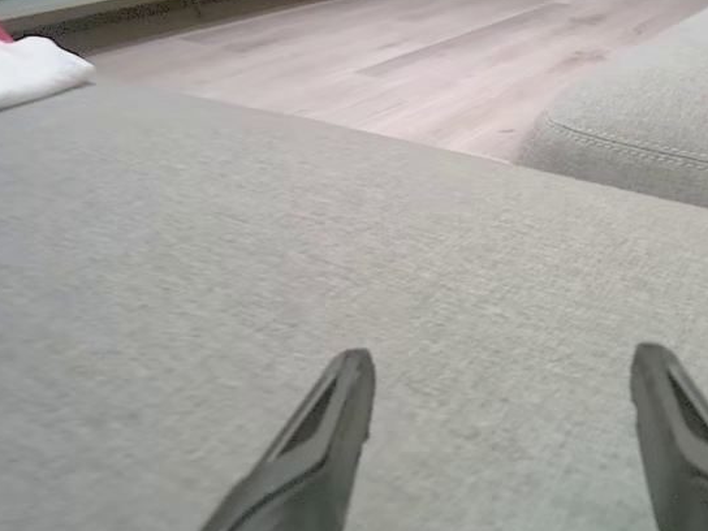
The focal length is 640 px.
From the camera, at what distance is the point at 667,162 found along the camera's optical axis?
1.294 feet

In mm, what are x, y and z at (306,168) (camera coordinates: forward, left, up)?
(295, 20, 42)

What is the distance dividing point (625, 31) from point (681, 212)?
214.1cm

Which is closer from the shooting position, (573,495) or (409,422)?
(573,495)

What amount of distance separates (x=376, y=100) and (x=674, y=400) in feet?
5.142

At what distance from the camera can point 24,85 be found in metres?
0.431

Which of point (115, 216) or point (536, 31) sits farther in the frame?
point (536, 31)

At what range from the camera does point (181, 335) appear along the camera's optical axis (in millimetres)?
182

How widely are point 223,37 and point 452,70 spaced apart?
32.73 inches

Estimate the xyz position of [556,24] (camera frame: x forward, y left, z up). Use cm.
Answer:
(221.8, -70.4, 85.2)

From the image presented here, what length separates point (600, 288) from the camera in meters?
0.182

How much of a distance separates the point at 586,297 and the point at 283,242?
0.335ft

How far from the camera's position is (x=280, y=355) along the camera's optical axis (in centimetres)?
16.9

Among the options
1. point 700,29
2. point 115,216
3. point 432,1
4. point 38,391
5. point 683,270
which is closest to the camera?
point 38,391

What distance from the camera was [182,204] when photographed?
260mm

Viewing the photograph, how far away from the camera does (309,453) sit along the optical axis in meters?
0.089

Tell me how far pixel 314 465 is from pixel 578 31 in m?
2.304

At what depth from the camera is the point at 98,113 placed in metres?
0.383

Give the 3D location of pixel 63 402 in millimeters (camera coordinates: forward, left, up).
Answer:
(165, 67, -33)

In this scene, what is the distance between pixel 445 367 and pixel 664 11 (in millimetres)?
2668

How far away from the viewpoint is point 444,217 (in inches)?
9.26

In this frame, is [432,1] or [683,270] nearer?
[683,270]

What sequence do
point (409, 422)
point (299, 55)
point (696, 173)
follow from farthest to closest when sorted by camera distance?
point (299, 55), point (696, 173), point (409, 422)
